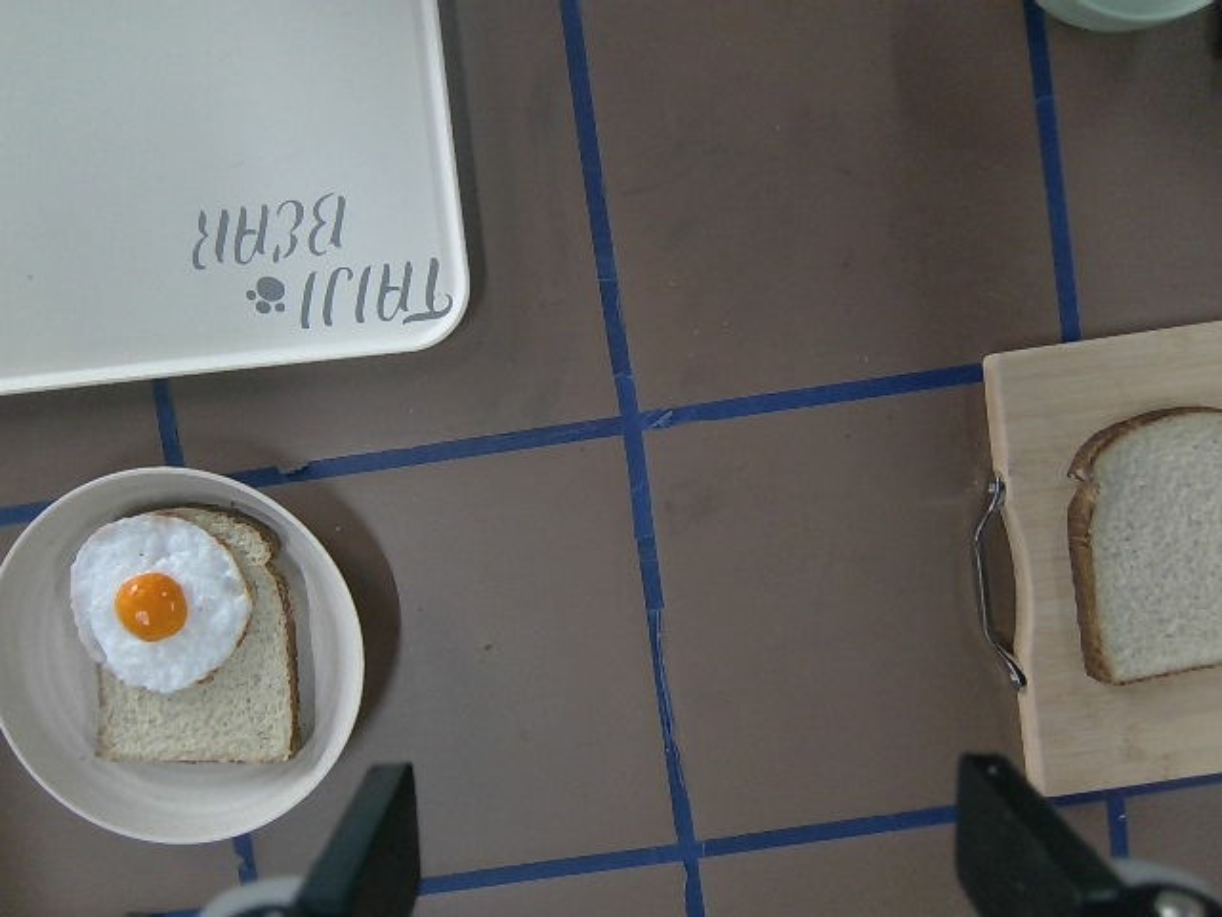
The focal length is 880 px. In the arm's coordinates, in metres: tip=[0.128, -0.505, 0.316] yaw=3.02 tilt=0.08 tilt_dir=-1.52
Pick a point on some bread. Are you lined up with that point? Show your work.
Bread: at (1148, 472)
Where the gripper would land: (647, 556)
Offset right in the image ≈ 0.254 m
Offset up in the image ≈ 0.040 m
Image right, in the arm's axes = (cos(yaw), sin(yaw)) = (cos(3.02), sin(3.02)) = (-0.993, 0.121)
Image up, in the arm's axes = (-sin(yaw), cos(yaw)) = (-0.121, -0.993)
Move = offset right * image right + offset up * image up = 0.254 * (-0.993, 0.121) + 0.040 * (-0.121, -0.993) = (-0.257, -0.009) m
Goal = tip + move = (0.128, -0.505) + (-0.257, -0.009) = (-0.129, -0.514) m
Length of the move = sqrt((-0.257)^2 + (-0.009)^2) = 0.257 m
Lined up (within 0.02 m)? 0.257 >= 0.02, so no
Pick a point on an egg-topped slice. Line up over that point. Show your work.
Egg-topped slice: at (159, 587)
Where the gripper would land: (647, 556)
Offset right in the image ≈ -0.248 m
Offset up in the image ≈ -0.008 m
Image right, in the arm's axes = (cos(yaw), sin(yaw)) = (cos(3.02), sin(3.02)) = (-0.993, 0.121)
Image up, in the arm's axes = (-sin(yaw), cos(yaw)) = (-0.121, -0.993)
Move = offset right * image right + offset up * image up = -0.248 * (-0.993, 0.121) + (-0.008) * (-0.121, -0.993) = (0.247, -0.022) m
Goal = tip + move = (0.128, -0.505) + (0.247, -0.022) = (0.375, -0.527) m
Length of the move = sqrt(0.247^2 + (-0.022)^2) = 0.248 m
Lined up before moving (within 0.02 m)? 0.248 >= 0.02, so no
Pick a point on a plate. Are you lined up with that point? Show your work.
Plate: at (167, 803)
Where the gripper would land: (647, 556)
Offset right in the image ≈ -0.261 m
Offset up in the image ≈ -0.129 m
Image right, in the arm's axes = (cos(yaw), sin(yaw)) = (cos(3.02), sin(3.02)) = (-0.993, 0.121)
Image up, in the arm's axes = (-sin(yaw), cos(yaw)) = (-0.121, -0.993)
Move = offset right * image right + offset up * image up = -0.261 * (-0.993, 0.121) + (-0.129) * (-0.121, -0.993) = (0.275, 0.097) m
Goal = tip + move = (0.128, -0.505) + (0.275, 0.097) = (0.403, -0.408) m
Length of the move = sqrt(0.275^2 + 0.097^2) = 0.292 m
Lined up (within 0.02 m)? 0.292 >= 0.02, so no
